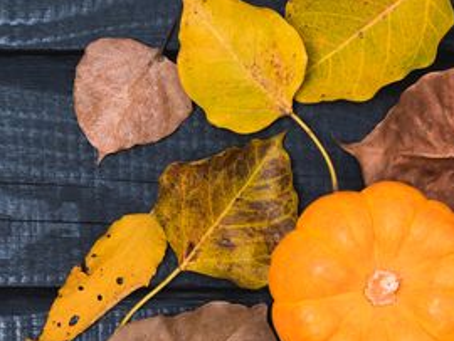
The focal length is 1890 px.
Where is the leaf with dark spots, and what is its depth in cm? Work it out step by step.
Pixel: (229, 210)
Edges: (179, 267), (285, 150)
Apparent size = sqrt((285 - 179)^2 + (267 - 150)^2) = 158 px
Physical size ≈ 6.2 cm
Depth = focal length * physical size / apparent size = 1890 * 6.2 / 158 = 74.2 cm
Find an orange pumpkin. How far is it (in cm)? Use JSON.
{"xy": [377, 289], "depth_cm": 71.5}
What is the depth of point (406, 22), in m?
0.73
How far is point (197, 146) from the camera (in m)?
0.76
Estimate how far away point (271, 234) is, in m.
0.74
